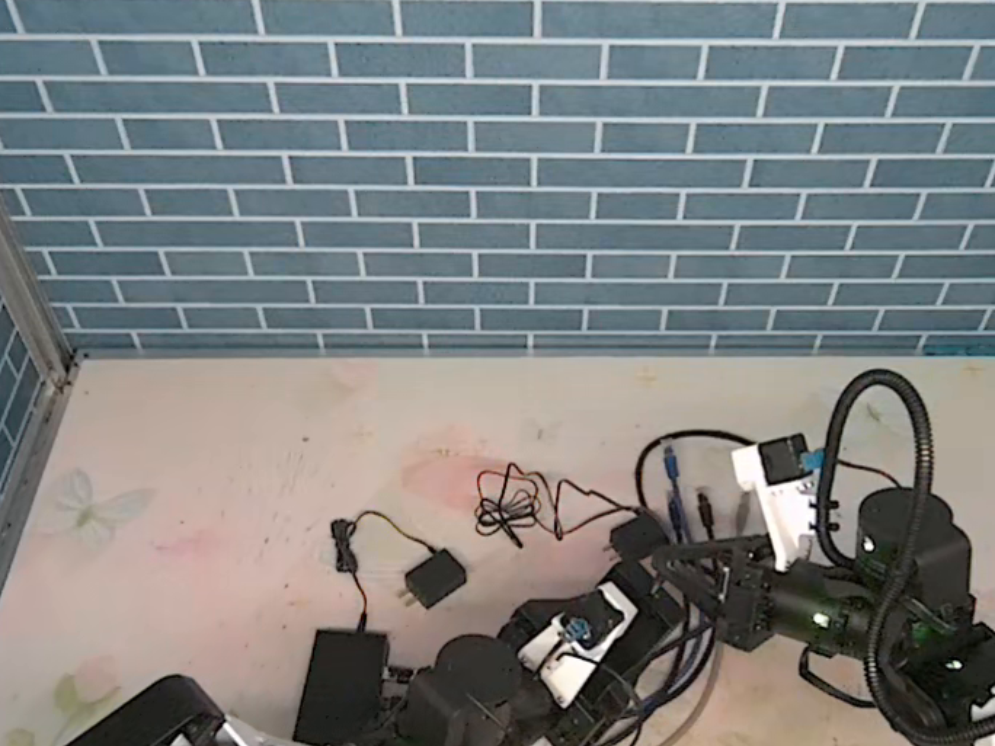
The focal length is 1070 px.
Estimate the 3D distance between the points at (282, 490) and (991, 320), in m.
0.835
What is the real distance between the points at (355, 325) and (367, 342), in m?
0.026
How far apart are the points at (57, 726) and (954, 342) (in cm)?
105.2
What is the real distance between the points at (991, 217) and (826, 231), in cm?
17.1
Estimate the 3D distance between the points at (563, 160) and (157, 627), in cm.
60.7
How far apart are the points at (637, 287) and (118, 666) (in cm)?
66.8
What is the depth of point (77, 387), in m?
1.221
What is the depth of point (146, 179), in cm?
109.6
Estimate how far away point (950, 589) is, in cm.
66.1
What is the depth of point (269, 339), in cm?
127.5
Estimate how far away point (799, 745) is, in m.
0.936
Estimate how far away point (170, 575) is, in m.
1.052
